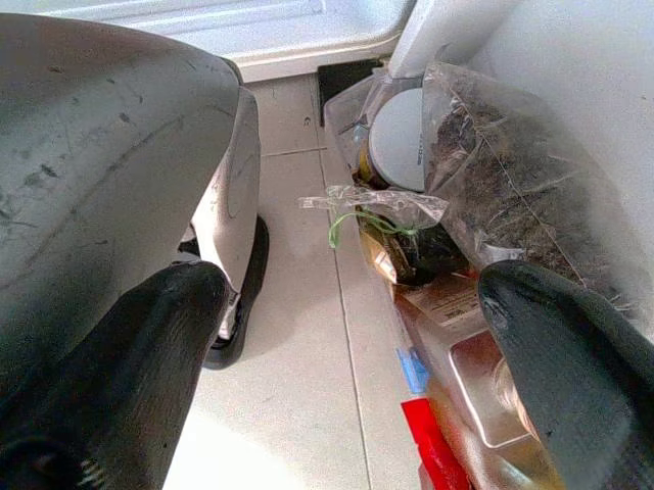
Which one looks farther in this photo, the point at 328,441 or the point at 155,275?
the point at 328,441

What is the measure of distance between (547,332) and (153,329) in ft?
0.23

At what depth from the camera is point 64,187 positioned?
8.3 centimetres

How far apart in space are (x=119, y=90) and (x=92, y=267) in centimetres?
4.7

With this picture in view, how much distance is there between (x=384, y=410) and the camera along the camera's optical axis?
1.769 ft

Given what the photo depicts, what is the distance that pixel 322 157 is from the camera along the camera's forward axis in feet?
1.76

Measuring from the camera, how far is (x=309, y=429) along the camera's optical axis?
54.1cm

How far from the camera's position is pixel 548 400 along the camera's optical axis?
7.7 cm

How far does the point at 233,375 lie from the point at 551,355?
52.0cm

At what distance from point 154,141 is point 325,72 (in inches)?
15.66

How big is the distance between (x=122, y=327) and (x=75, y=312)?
0.064ft

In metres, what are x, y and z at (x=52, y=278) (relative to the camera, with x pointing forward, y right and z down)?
(0.076, -0.051, 0.007)

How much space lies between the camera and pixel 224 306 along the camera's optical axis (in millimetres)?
101

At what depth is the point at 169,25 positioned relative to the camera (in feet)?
1.25

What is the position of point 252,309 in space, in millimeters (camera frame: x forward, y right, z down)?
(547, -100, 92)

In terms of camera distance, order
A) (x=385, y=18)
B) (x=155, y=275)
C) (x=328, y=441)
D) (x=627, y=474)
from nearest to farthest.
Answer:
(x=627, y=474) < (x=155, y=275) < (x=385, y=18) < (x=328, y=441)

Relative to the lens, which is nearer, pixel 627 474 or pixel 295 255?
pixel 627 474

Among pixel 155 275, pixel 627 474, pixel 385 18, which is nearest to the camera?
pixel 627 474

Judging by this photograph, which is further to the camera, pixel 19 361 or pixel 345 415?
pixel 345 415

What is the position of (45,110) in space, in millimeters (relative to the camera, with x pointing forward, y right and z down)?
(83, -58, -27)

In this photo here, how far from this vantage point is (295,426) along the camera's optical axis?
542 mm

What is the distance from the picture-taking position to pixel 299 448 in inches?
21.29

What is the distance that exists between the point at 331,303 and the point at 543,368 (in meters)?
0.47
